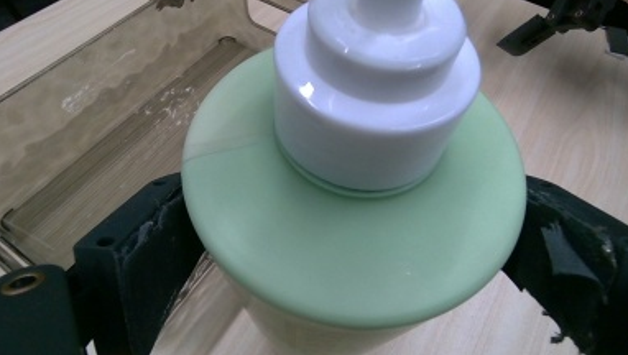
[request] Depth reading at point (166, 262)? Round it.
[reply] 3 inches.
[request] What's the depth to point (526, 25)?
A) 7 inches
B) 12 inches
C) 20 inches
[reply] B)
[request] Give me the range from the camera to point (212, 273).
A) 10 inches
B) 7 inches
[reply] A)
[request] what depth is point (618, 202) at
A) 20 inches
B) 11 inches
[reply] B)
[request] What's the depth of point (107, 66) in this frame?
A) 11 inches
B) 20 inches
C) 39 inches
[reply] A)
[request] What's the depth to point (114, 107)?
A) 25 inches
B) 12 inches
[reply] B)
